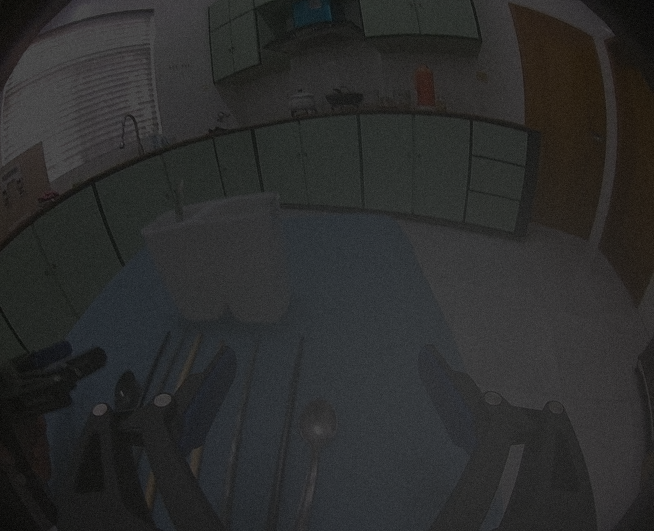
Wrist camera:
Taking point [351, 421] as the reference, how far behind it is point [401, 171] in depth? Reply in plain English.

Just about 1347 mm.

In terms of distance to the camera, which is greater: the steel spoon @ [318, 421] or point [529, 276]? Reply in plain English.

Point [529, 276], I'd say.

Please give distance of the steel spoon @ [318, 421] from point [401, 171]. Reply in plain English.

It's about 1657 mm.

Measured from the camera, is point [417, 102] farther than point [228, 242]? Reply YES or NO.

YES

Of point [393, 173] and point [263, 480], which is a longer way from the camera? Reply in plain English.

Point [393, 173] is further.

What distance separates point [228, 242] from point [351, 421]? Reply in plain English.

180 mm

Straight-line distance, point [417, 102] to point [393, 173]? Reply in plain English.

About 542 mm apart.

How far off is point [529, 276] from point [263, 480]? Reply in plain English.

Somewhere around 1508 mm.

